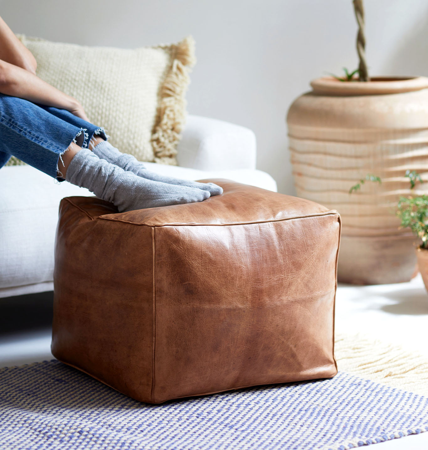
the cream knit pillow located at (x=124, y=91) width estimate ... 0.5 metres
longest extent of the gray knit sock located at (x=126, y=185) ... 0.3 metres
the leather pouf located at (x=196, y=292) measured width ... 0.5 metres
